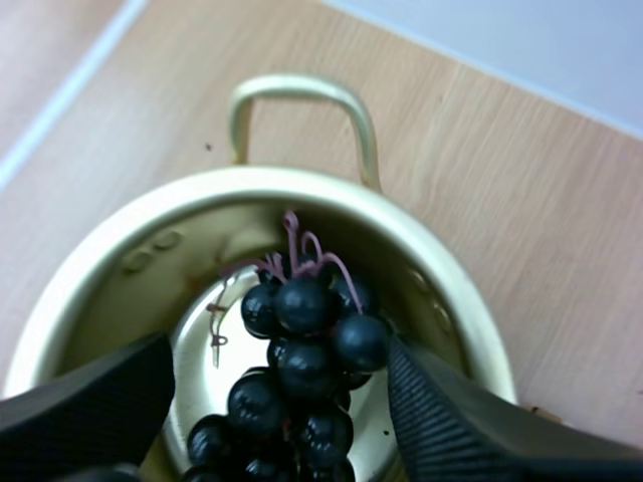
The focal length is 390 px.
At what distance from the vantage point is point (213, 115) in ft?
0.76

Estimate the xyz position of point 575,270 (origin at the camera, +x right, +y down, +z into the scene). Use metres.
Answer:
(0.122, 0.013, 0.189)

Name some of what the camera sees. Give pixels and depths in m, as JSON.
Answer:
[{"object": "grapes", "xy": [302, 373], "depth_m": 0.130}]

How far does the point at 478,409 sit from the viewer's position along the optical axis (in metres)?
0.07

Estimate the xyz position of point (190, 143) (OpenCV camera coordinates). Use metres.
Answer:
(-0.078, -0.059, 0.228)

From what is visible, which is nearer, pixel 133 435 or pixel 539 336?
pixel 133 435

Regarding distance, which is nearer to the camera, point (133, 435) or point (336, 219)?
point (133, 435)

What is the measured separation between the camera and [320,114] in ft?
0.73

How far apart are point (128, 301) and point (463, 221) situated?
161 mm

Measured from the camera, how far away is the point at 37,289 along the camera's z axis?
215 mm

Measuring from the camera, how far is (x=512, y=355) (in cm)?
18.3

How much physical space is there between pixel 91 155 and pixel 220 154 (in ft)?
0.26

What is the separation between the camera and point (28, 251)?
222 millimetres

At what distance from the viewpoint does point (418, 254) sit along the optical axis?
128 mm

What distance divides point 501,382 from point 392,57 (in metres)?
0.19

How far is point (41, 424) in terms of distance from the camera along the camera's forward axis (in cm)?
6.5

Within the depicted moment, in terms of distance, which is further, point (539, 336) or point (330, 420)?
point (539, 336)

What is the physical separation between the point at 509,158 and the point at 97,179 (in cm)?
23.3
